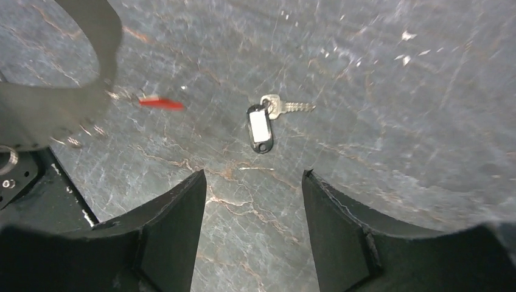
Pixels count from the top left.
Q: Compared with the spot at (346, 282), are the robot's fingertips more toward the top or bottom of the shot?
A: The robot's fingertips are closer to the top edge than the spot at (346, 282).
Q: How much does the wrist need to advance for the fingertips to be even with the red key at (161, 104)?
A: 5.2 in ahead.
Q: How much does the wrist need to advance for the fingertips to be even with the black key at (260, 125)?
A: 3.7 in ahead.
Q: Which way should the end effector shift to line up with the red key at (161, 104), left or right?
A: It's left for the red key at (161, 104).
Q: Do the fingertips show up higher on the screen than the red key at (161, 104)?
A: No.
